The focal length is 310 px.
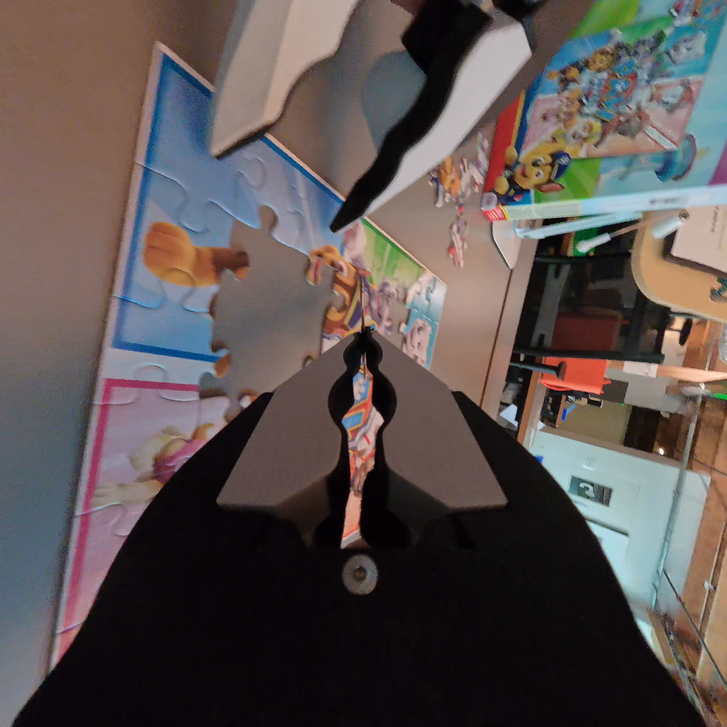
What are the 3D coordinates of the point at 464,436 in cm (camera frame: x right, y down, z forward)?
(2.6, 1.9, 7.9)

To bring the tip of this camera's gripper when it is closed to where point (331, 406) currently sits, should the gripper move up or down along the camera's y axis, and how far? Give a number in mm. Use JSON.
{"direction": "down", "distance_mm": 28}

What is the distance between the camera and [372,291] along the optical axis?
21.1 centimetres

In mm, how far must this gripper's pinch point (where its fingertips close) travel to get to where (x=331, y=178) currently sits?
86

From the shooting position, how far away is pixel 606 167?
0.278 meters

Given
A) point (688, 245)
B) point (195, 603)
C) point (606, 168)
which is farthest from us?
point (688, 245)

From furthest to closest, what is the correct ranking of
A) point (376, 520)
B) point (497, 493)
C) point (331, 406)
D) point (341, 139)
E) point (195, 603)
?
point (376, 520), point (341, 139), point (331, 406), point (497, 493), point (195, 603)

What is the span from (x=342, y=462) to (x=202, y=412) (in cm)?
8.6

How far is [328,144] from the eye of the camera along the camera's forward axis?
0.513 feet

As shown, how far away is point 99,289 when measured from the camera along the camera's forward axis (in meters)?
0.096

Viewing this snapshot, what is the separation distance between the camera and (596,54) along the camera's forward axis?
0.281m

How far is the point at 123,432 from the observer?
108mm

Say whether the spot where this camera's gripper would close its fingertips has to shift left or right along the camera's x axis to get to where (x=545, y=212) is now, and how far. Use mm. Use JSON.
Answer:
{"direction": "right", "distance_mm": 194}

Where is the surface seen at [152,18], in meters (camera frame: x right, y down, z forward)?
(-0.064, -0.105, 0.093)

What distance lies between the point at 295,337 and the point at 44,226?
0.098m

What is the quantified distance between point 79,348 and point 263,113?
0.092m

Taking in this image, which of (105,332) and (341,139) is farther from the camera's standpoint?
(341,139)

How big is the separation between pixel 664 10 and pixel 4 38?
0.440 m

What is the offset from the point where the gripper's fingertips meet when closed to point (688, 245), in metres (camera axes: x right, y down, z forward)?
(0.333, -0.107, 0.161)

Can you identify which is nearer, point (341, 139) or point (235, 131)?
point (235, 131)

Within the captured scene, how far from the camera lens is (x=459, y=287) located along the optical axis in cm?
34.0

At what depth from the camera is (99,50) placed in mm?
85

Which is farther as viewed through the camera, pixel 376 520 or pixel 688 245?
pixel 688 245

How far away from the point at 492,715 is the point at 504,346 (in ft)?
2.024

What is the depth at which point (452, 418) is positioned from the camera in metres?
0.085

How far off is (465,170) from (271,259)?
0.810 feet

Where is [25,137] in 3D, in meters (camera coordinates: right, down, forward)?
(-0.087, -0.058, 0.078)
